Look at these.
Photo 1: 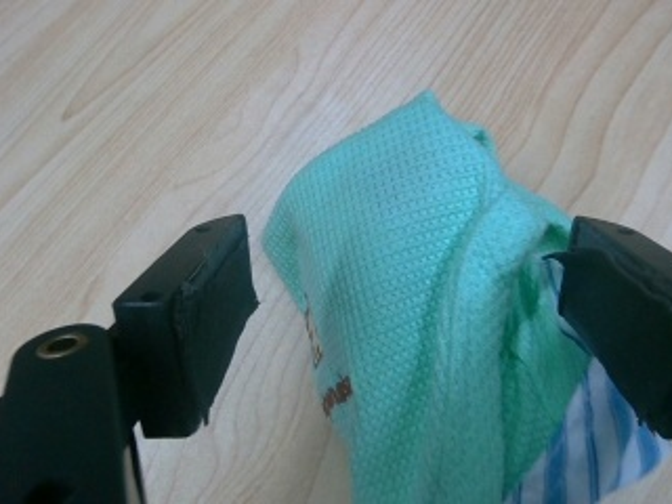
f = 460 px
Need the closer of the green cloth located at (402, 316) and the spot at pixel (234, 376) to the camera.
The green cloth located at (402, 316)
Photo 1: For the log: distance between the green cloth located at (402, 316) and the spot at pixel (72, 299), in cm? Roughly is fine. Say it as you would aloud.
Thirteen centimetres
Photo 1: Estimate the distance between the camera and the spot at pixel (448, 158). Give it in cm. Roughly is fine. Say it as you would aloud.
Twelve centimetres
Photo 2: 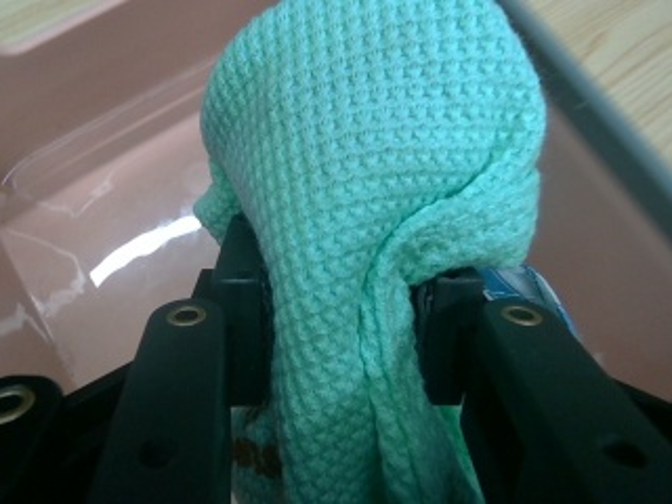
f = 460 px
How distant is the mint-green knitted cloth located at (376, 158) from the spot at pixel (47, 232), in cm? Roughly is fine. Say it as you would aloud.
Seventeen centimetres
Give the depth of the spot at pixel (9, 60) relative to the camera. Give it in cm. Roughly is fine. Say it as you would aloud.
Fifteen centimetres
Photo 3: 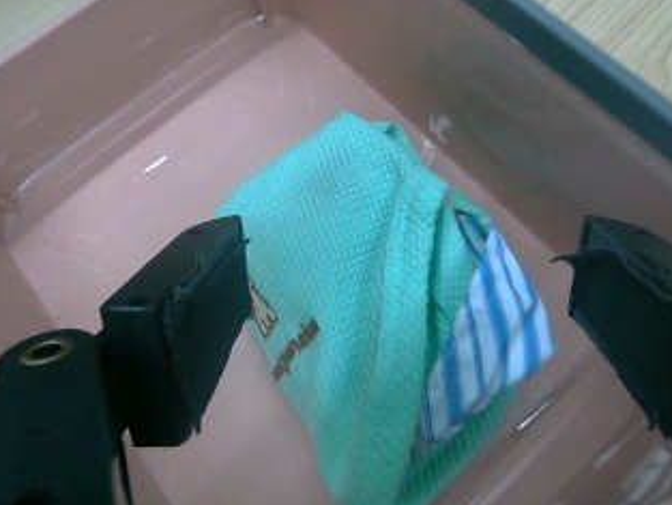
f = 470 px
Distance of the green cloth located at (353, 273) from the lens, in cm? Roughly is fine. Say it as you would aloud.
Fifteen centimetres
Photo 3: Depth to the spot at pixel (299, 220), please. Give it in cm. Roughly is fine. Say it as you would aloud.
Sixteen centimetres
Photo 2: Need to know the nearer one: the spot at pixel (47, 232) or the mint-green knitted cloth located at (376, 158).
The mint-green knitted cloth located at (376, 158)
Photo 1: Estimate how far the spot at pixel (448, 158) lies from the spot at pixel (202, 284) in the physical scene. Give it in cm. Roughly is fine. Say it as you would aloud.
Seven centimetres
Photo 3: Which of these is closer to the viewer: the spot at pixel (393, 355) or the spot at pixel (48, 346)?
The spot at pixel (48, 346)
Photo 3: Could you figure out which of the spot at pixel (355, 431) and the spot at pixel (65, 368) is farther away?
The spot at pixel (355, 431)
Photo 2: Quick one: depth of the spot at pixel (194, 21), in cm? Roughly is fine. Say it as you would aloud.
Nineteen centimetres
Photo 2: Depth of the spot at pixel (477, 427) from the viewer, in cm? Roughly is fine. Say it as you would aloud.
Eight centimetres
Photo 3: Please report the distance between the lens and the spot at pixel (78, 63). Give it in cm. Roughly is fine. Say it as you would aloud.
Twenty centimetres
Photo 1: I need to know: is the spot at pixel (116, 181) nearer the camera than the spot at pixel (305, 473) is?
No
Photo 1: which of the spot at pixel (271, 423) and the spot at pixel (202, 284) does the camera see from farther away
The spot at pixel (271, 423)
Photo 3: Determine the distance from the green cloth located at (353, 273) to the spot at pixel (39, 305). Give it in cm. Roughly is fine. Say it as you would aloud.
Fourteen centimetres
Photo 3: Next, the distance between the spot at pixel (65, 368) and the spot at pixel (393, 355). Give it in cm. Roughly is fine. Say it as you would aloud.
Eight centimetres
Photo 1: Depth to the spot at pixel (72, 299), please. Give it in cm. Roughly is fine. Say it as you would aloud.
Eighteen centimetres
